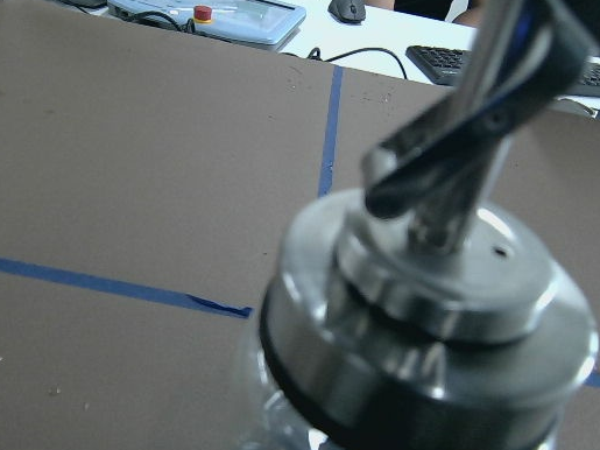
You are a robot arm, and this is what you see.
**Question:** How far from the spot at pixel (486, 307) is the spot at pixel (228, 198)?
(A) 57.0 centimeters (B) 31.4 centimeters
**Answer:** B

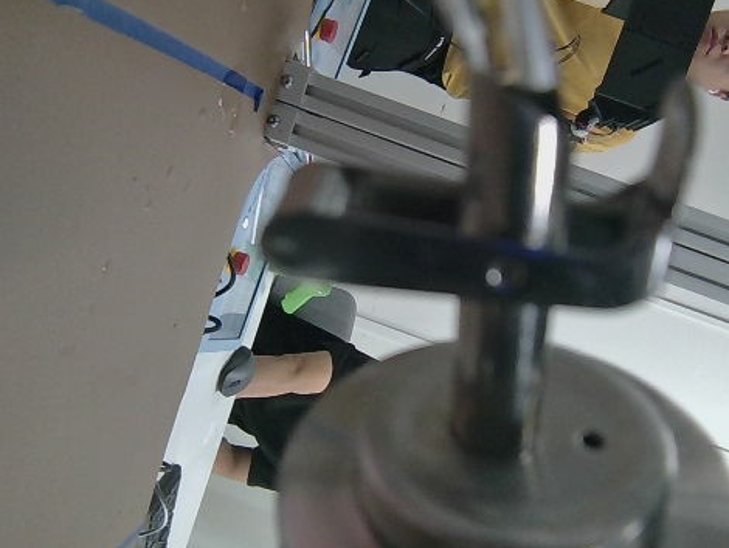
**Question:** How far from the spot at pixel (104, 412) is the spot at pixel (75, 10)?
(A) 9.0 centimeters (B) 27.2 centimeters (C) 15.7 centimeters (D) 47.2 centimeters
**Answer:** B

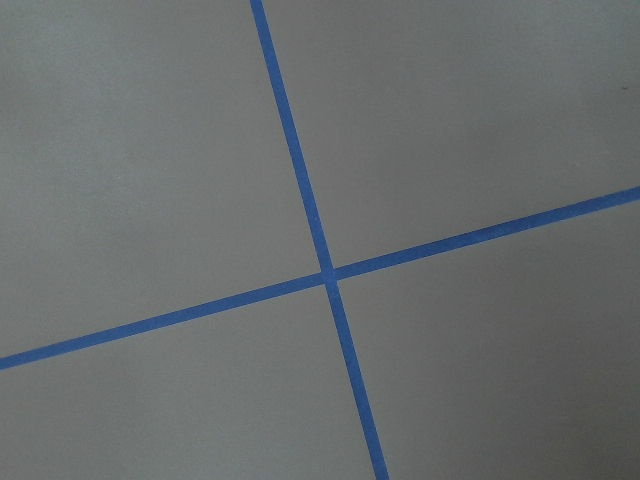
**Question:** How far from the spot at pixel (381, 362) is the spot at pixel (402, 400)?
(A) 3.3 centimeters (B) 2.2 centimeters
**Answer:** A

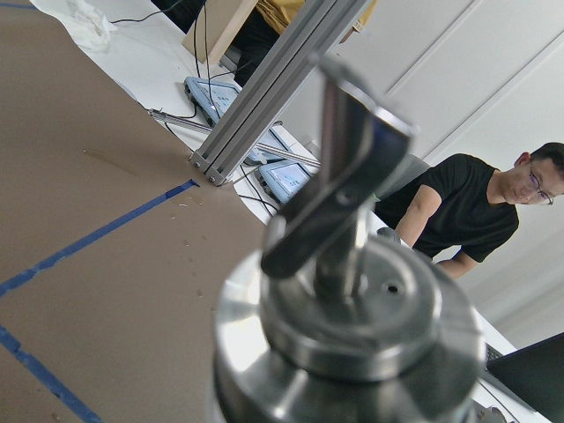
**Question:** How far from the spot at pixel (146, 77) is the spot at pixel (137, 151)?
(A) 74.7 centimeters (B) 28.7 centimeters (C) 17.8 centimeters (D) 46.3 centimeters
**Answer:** D

